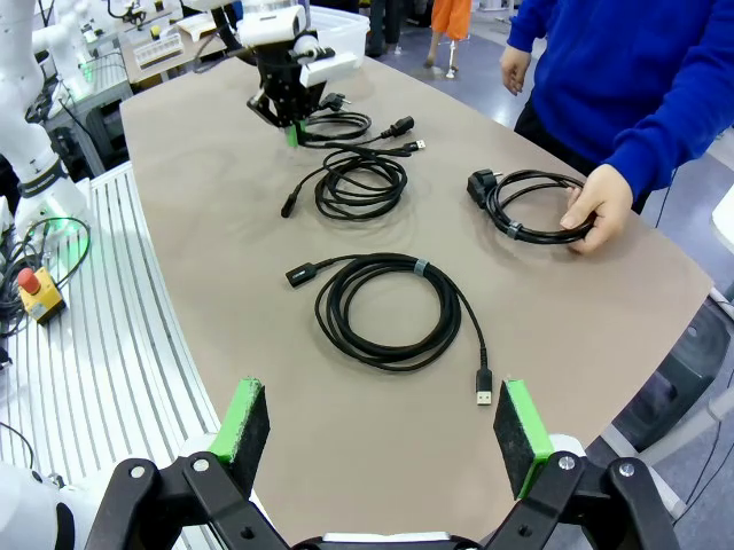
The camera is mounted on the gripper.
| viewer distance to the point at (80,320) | 63.1 cm. |
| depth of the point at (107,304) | 65.0 cm. |
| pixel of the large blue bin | Large blue bin not visible. |
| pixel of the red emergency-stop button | (31,281) |
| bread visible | No. |
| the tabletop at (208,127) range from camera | 73.2 cm. |
